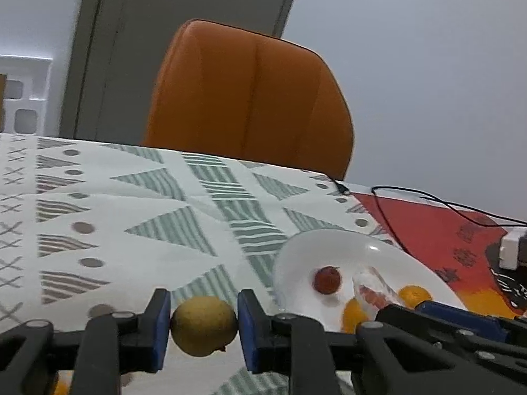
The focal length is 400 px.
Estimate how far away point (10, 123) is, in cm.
147.8
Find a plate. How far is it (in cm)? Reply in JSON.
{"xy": [308, 252], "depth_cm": 33.0}
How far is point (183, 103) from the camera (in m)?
0.659
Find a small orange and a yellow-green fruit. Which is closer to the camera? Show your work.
Small orange: at (413, 294), depth ≈ 30.2 cm
Yellow-green fruit: at (203, 325), depth ≈ 12.8 cm
Comparison: 12.8 < 30.2
Closer to the camera: yellow-green fruit
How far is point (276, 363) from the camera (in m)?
0.098
